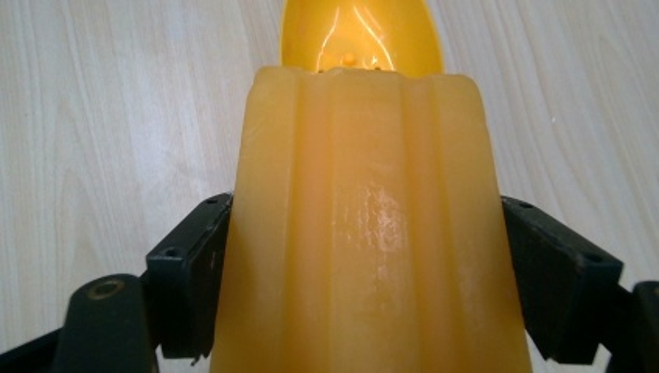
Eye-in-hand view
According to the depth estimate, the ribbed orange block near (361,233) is 8 cm from the camera.
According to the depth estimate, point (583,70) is 23 cm from the camera.
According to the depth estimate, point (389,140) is 8 cm from the camera.
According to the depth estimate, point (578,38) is 23 cm from the camera.
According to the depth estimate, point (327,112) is 9 cm from the camera.
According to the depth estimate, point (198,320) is 7 cm from the camera.
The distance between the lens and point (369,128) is 8 cm.
